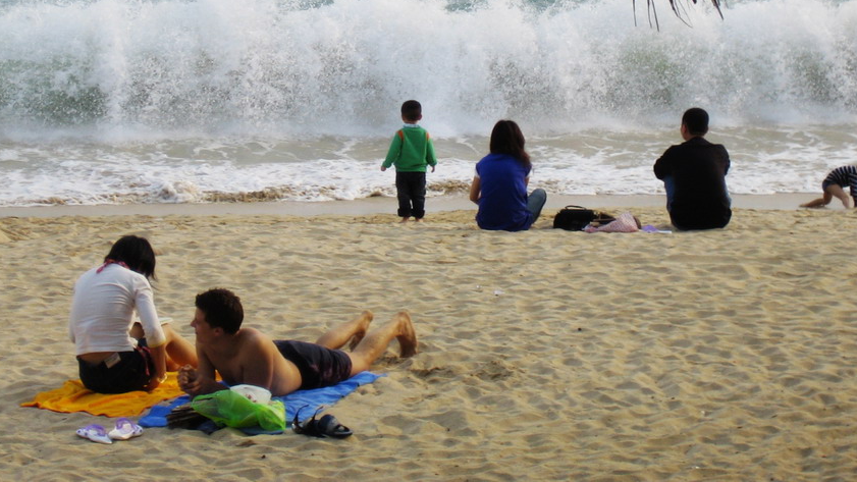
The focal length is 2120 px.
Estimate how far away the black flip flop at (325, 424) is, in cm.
896.9
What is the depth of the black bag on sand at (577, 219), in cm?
1678.1
